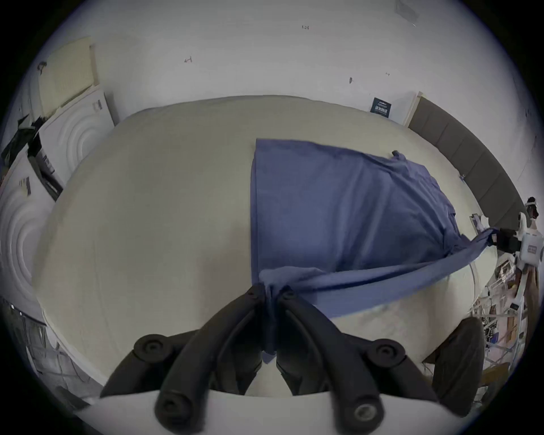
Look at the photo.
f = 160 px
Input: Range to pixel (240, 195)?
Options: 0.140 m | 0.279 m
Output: 0.279 m
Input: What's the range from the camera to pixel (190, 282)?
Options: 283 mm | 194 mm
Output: 194 mm
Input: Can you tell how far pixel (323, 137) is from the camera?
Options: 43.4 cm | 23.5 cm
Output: 43.4 cm
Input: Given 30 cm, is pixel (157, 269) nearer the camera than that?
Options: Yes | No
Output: Yes
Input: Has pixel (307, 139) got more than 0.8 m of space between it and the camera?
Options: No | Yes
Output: No
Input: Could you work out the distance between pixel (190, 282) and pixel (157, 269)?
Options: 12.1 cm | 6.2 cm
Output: 6.2 cm
